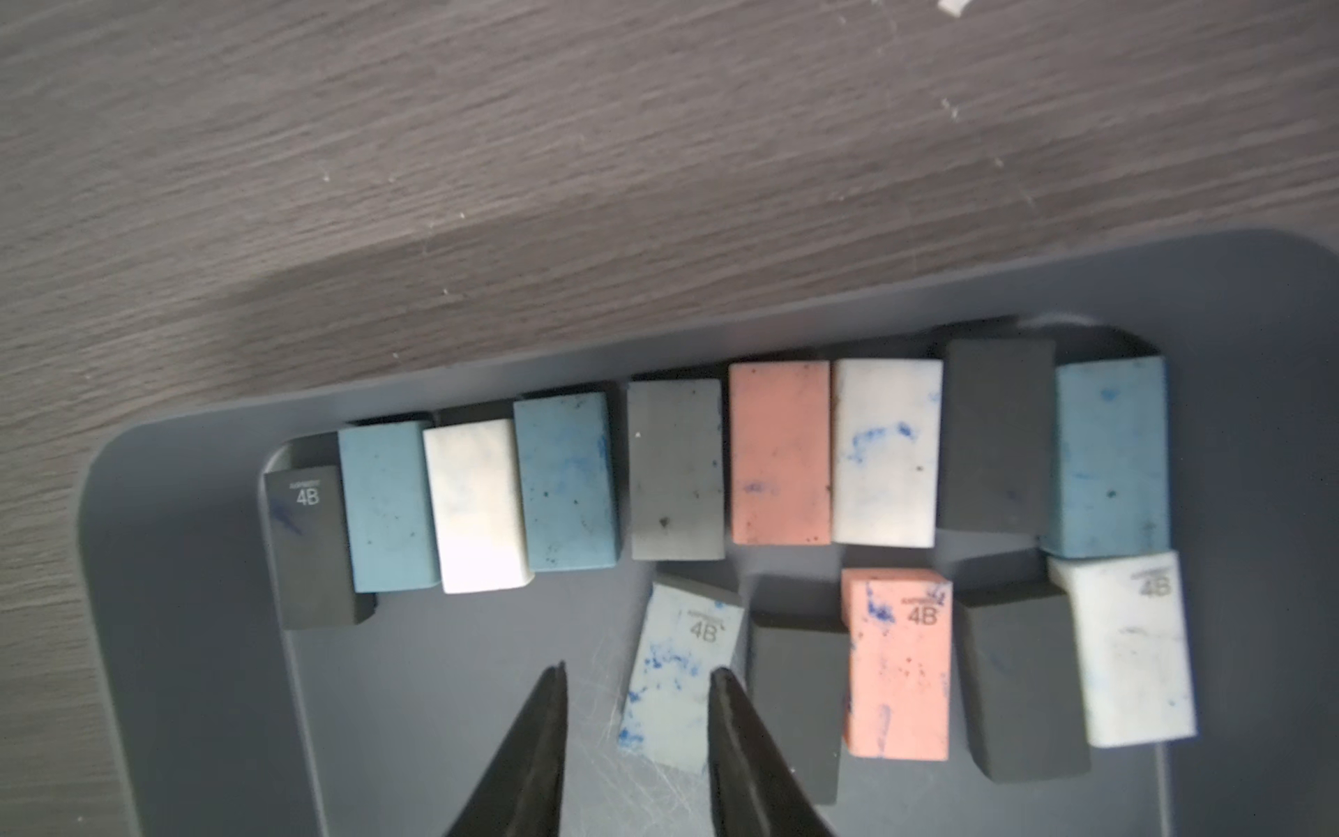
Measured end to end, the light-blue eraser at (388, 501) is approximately 1.7 in.
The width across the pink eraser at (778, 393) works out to 1.0 in.
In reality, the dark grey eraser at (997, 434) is 1.0 in wide.
